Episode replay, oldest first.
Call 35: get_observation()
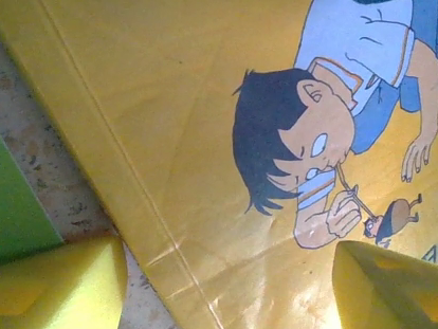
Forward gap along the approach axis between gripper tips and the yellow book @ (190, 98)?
9 mm.
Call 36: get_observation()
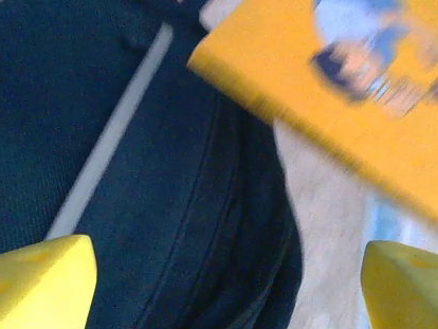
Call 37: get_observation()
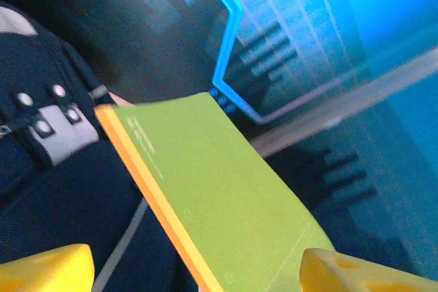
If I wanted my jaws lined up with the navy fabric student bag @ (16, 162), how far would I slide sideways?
Left: 162 mm.
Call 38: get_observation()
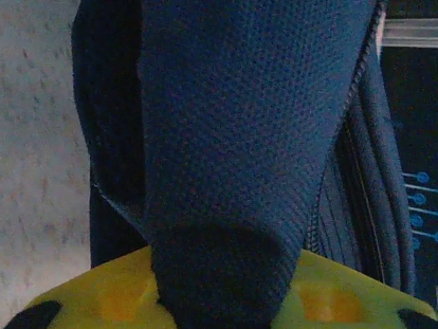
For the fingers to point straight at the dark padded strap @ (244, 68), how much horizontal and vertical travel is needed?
Right: 2 mm; up: 49 mm.
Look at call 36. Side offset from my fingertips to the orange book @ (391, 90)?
Right: 82 mm.
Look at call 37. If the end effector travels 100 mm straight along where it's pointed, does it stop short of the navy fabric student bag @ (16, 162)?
Yes.
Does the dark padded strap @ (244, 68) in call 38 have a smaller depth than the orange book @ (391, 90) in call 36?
Yes.
